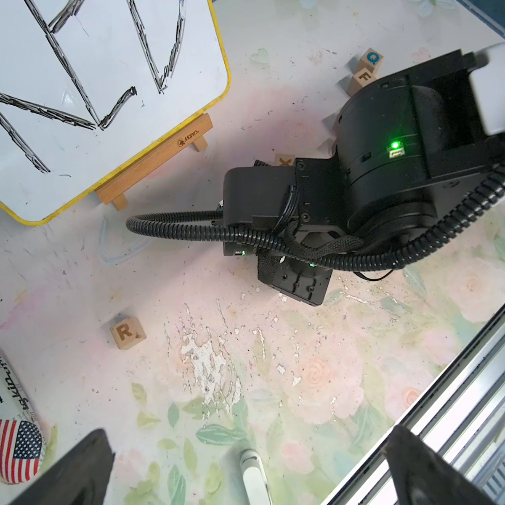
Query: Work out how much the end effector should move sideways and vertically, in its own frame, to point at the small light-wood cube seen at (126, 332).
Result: Left: 6.1 inches; down: 5.6 inches.
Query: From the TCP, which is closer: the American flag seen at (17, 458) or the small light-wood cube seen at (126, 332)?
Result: The small light-wood cube.
